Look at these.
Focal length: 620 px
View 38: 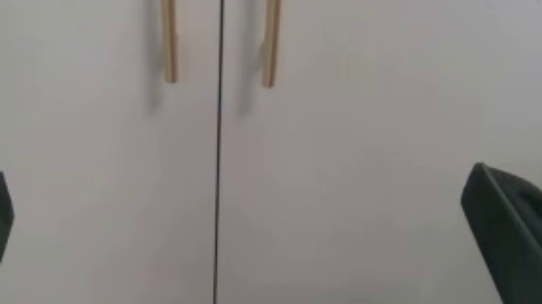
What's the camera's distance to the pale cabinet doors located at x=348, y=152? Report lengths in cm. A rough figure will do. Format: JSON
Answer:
{"answer_cm": 57}
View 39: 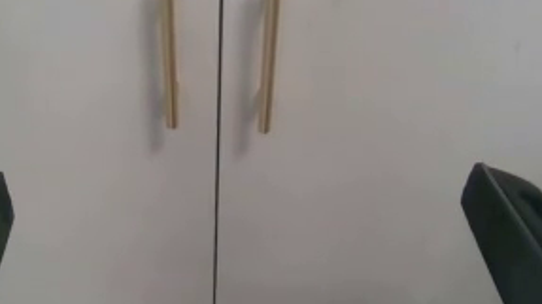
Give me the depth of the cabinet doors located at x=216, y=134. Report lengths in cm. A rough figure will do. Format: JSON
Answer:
{"answer_cm": 55}
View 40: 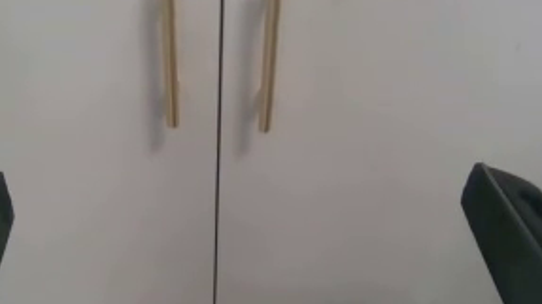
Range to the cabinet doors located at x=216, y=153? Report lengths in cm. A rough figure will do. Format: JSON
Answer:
{"answer_cm": 56}
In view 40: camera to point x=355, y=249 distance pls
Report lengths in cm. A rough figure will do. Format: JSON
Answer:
{"answer_cm": 65}
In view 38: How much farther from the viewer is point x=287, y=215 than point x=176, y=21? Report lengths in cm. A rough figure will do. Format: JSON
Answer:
{"answer_cm": 13}
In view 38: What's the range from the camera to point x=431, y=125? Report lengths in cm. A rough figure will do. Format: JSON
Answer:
{"answer_cm": 56}
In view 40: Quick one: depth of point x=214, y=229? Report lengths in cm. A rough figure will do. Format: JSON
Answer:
{"answer_cm": 62}
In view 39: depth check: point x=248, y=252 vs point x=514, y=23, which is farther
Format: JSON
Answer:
{"answer": "point x=248, y=252"}
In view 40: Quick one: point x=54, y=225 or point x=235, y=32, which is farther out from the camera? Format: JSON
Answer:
{"answer": "point x=54, y=225"}
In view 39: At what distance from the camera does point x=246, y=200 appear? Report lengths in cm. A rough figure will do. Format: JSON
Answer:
{"answer_cm": 60}
